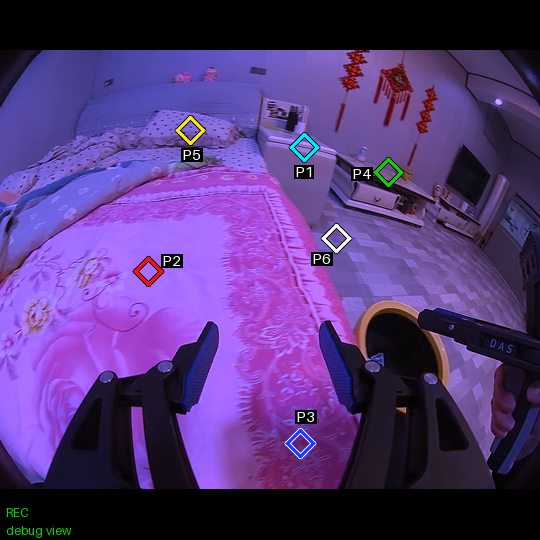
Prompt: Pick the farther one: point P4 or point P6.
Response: point P4

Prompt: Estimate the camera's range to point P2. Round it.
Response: 1 ft

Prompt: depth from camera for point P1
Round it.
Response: 4 ft

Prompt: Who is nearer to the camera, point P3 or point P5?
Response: point P3

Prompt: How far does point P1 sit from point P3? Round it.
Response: 4 ft

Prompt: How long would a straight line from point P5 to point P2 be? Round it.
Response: 5 ft

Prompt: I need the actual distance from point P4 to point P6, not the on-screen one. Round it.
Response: 5 ft

